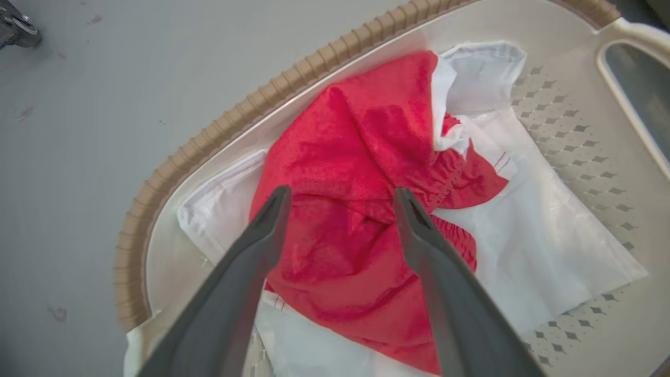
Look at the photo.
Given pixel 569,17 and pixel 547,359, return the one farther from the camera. pixel 547,359
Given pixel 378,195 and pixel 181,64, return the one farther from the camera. pixel 181,64
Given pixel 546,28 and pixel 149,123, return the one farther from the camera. pixel 149,123
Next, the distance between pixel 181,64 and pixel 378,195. 27.8 centimetres
